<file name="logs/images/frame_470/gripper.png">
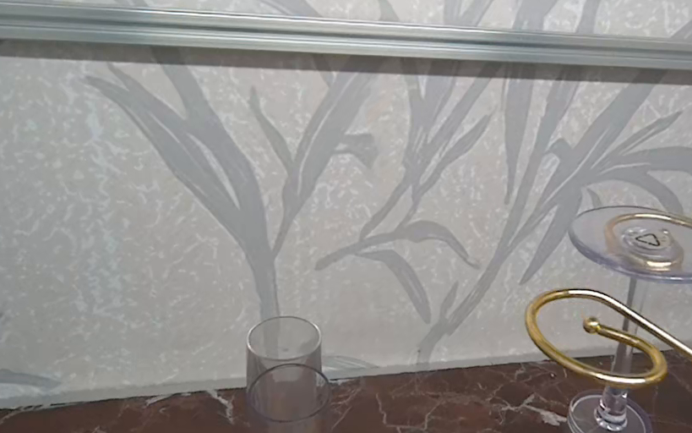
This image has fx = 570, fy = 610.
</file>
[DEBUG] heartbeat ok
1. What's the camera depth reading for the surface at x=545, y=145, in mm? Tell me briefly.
Close to 688 mm.
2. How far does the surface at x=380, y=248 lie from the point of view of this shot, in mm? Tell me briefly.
Maybe 705 mm.
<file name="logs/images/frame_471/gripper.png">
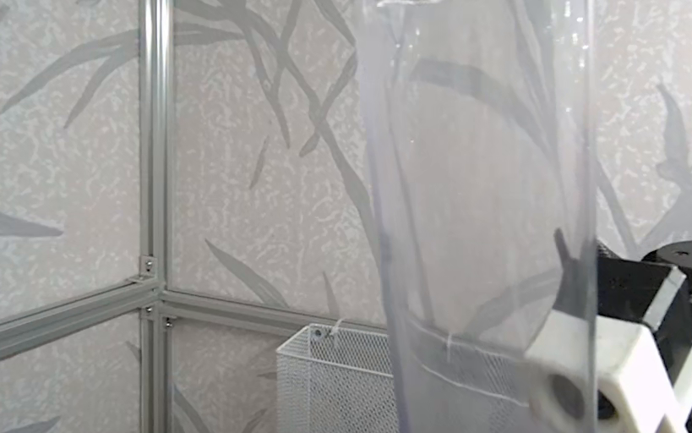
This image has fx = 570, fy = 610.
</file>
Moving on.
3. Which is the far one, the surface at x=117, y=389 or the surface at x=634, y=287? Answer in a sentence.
I think the surface at x=117, y=389.
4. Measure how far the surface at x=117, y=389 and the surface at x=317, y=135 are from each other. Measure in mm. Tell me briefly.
Roughly 454 mm in a straight line.
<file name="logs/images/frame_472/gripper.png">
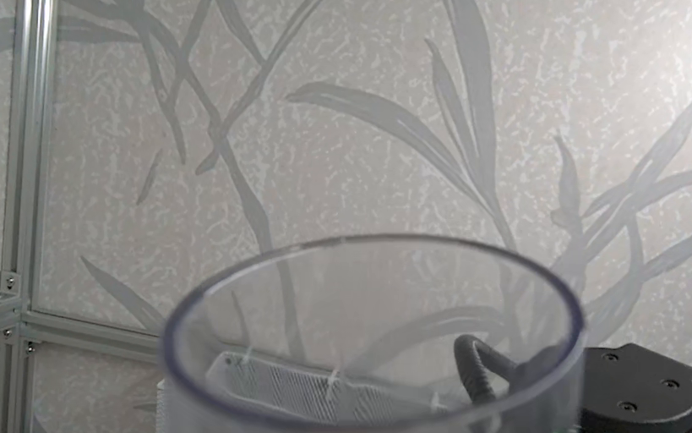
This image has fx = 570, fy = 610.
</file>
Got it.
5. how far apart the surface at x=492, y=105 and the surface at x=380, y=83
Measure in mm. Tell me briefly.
134 mm or so.
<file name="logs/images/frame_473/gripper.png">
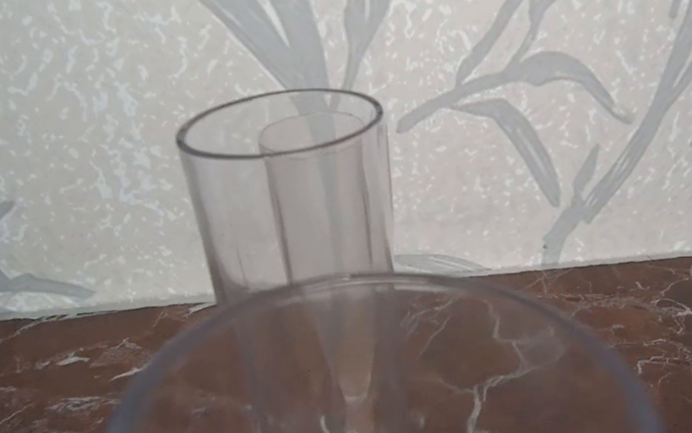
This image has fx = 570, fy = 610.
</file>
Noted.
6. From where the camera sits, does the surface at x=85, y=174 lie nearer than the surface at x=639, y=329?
Nope.
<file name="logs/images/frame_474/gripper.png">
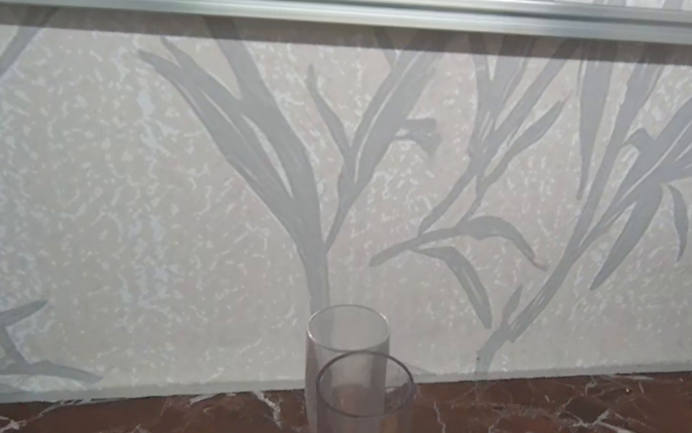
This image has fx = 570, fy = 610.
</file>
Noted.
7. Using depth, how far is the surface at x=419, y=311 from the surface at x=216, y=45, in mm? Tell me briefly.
354 mm or so.
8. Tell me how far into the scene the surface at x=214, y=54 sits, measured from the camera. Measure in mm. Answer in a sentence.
I'd estimate 559 mm.
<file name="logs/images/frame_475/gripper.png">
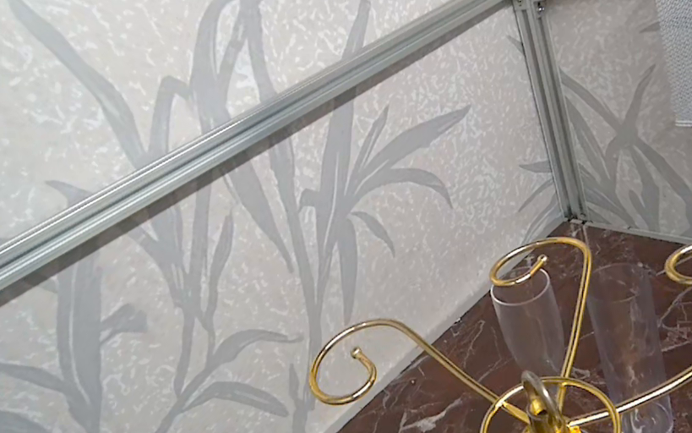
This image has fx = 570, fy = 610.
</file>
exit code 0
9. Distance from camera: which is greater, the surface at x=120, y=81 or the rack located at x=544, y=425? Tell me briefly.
the surface at x=120, y=81
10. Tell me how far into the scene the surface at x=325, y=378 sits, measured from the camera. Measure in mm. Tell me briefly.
789 mm.
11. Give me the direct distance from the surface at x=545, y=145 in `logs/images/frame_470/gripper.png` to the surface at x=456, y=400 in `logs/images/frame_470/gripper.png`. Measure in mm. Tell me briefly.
Just about 313 mm.
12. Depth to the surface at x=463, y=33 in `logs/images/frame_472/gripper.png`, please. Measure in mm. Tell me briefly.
649 mm from the camera.
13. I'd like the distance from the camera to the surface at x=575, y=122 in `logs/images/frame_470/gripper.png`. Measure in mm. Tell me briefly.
684 mm from the camera.
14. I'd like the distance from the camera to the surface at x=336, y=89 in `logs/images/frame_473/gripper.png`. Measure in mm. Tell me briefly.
495 mm.
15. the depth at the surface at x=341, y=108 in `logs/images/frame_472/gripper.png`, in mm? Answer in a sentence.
It's about 692 mm away.
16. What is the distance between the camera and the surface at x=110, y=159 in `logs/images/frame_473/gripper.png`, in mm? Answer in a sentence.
The camera is 517 mm from the surface at x=110, y=159 in `logs/images/frame_473/gripper.png`.
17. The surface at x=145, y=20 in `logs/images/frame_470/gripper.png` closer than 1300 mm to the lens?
Yep.
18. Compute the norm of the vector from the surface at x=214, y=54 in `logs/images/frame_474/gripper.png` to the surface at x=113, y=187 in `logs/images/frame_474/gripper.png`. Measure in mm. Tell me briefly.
roughly 164 mm
